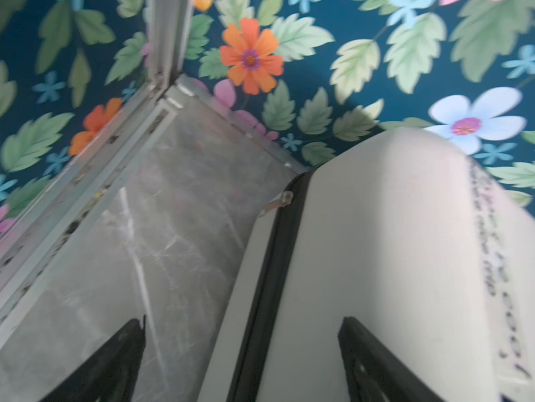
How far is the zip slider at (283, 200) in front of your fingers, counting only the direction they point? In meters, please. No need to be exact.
0.14 m
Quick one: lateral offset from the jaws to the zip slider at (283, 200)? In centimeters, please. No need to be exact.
4 cm to the right
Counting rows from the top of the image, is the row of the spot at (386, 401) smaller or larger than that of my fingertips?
larger
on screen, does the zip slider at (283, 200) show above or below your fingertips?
above
